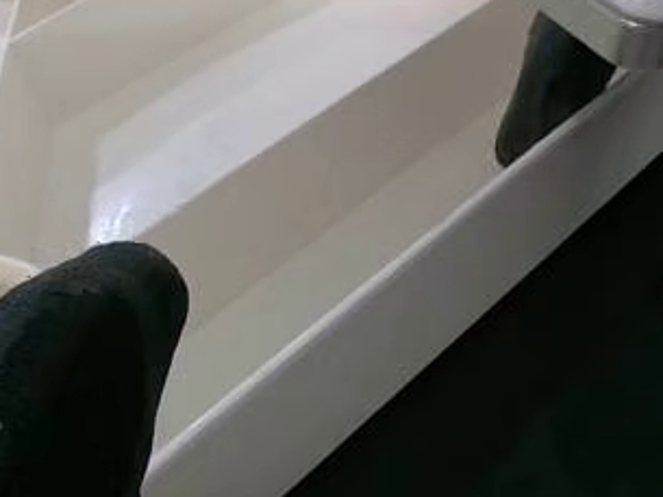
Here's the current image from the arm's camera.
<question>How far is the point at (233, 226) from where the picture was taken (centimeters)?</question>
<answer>Somewhere near 20.8 cm.</answer>
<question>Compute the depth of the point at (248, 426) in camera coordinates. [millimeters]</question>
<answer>Looks like 148 mm.</answer>
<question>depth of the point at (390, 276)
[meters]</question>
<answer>Somewhere near 0.152 m.</answer>
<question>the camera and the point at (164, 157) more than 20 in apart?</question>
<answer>No</answer>
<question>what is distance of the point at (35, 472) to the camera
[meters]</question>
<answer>It's 0.067 m away.</answer>
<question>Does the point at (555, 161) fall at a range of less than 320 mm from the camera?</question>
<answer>Yes</answer>
